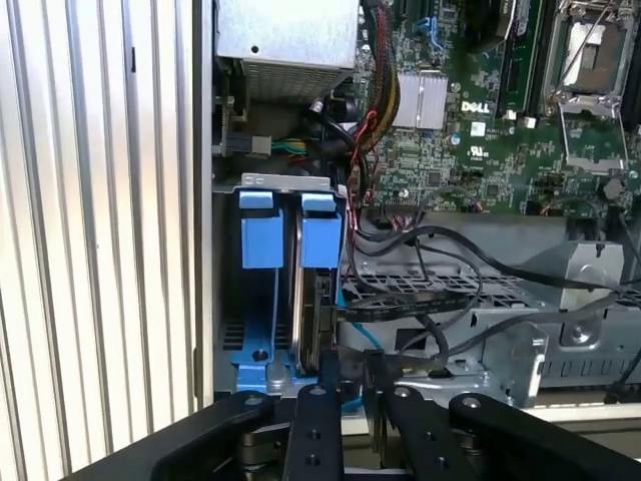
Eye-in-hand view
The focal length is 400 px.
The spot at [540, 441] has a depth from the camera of 79mm.
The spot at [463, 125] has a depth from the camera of 342mm.
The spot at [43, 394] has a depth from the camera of 351mm.
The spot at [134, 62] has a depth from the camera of 309mm.
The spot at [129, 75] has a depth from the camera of 310mm.
